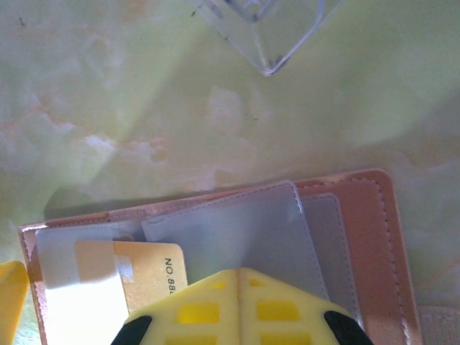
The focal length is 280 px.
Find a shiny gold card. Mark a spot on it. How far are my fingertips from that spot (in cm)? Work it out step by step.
Where the fingertips would meet: at (237, 282), depth ≈ 9.3 cm
Shiny gold card: at (151, 269), depth ≈ 11.0 cm
Forward = object depth − fingertip depth = 11.0 − 9.3 = 1.7 cm
Right of the fingertips ≈ -3.4 cm
Down from the fingertips ≈ 0.2 cm
Total distance = √(forward² + right² + down²) = √(1.7² + (-3.4)² + 0.2²) = 3.8 cm
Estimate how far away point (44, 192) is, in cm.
13.4
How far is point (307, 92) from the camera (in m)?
0.088
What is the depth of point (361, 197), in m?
0.084
